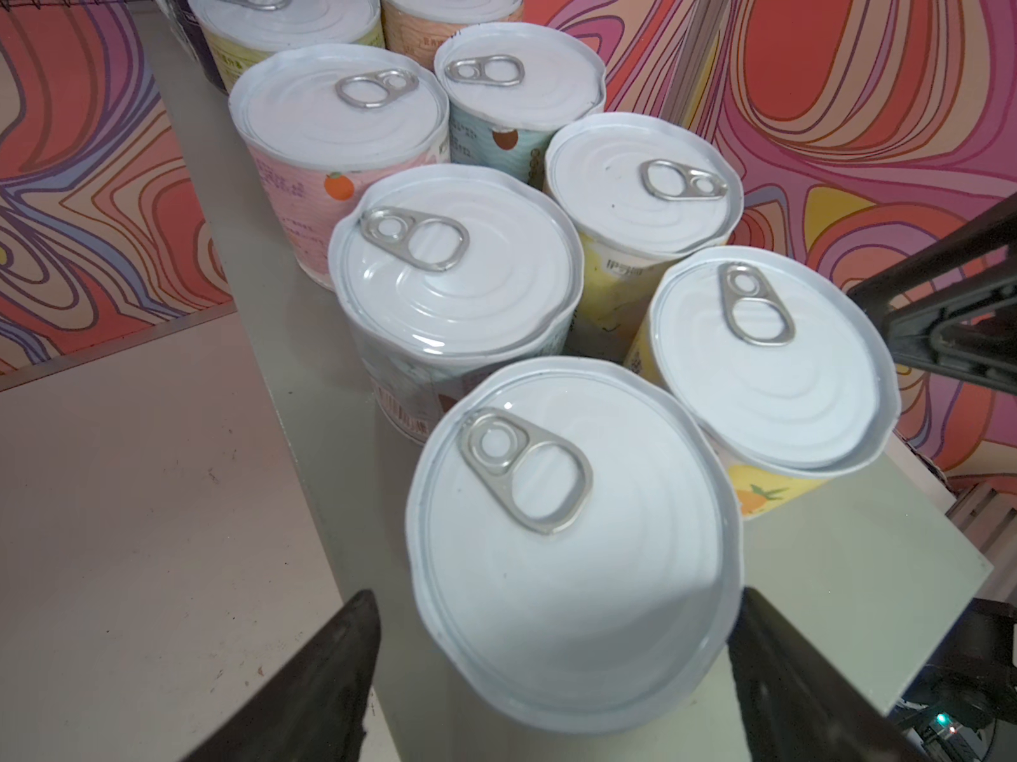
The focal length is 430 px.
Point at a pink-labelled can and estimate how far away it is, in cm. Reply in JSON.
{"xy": [337, 112], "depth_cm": 15.6}
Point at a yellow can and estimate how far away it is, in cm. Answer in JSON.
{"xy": [765, 350], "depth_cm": 12.8}
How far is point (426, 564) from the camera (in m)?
0.09
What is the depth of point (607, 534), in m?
0.09
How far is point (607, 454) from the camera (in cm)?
10.3
